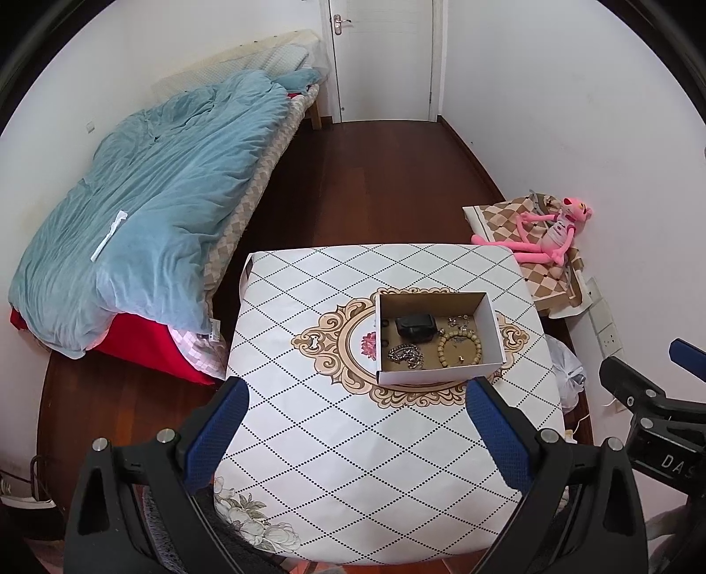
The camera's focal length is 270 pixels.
<question>Width of the black watch please.</question>
<answer>The real-world width of the black watch is close to 6.2 cm.</answer>
<question>The white cardboard box at pixel (437, 374) from the black watch at pixel (413, 328), distance?</question>
<answer>The segment joining the white cardboard box and the black watch has a length of 7.9 cm.</answer>
<question>Estimate depth: the black watch.</question>
<answer>The camera depth at the black watch is 39.5 cm.</answer>
<question>What's the length of the vector from the pink plush toy at pixel (560, 233) to the patterned table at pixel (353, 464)?</question>
<answer>The distance separating the pink plush toy and the patterned table is roughly 90.7 cm.</answer>
